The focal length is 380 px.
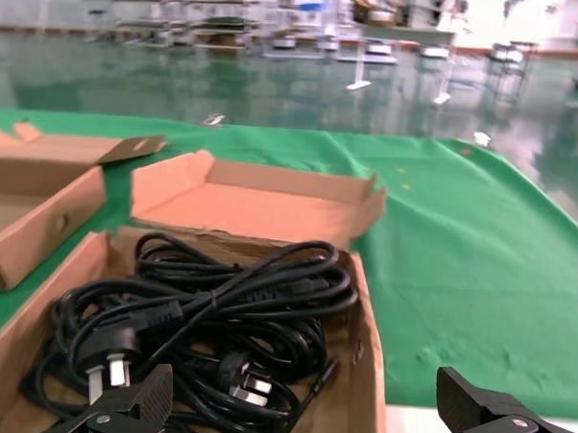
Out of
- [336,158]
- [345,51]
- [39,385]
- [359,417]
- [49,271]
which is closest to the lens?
[359,417]

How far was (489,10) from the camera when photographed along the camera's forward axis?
3.542m

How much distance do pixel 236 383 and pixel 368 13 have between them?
3.175m

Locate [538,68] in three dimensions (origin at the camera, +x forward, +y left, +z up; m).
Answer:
(4.025, -2.700, 1.603)

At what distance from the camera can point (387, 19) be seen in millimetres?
2821

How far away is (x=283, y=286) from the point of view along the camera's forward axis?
0.285 m

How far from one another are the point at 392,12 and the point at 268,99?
116.1cm

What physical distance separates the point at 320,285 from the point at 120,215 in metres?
0.298

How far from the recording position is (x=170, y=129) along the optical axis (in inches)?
28.31

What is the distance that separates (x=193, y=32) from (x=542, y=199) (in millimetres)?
4879

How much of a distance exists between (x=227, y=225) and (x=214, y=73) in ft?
12.695

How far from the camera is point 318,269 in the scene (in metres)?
0.290

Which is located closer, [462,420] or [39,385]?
[462,420]

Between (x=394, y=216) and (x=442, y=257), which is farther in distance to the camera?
(x=394, y=216)

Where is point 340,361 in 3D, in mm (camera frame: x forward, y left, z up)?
(288, -40, -112)

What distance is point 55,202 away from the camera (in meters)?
0.392

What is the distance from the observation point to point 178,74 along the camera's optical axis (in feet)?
12.565

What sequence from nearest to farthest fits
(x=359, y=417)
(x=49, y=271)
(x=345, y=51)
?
(x=359, y=417) < (x=49, y=271) < (x=345, y=51)

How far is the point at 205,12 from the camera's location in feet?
14.680

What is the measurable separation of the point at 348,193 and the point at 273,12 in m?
4.536

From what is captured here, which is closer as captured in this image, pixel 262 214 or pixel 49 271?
pixel 49 271

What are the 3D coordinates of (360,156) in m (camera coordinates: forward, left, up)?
(0.626, -0.119, 0.099)

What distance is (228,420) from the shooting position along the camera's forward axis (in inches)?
9.01
